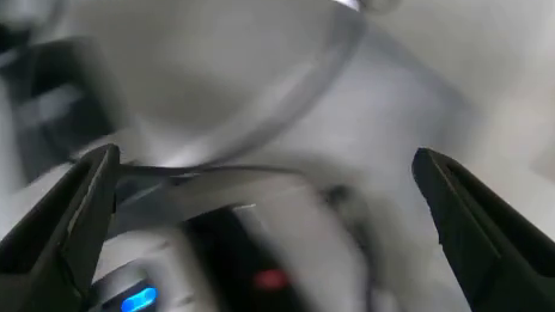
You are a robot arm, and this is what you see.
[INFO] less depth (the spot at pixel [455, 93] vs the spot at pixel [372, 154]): The spot at pixel [455, 93]
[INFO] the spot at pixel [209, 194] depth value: 73.7 centimetres
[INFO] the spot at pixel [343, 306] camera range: 61.3 centimetres
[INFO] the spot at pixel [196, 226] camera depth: 69.9 centimetres
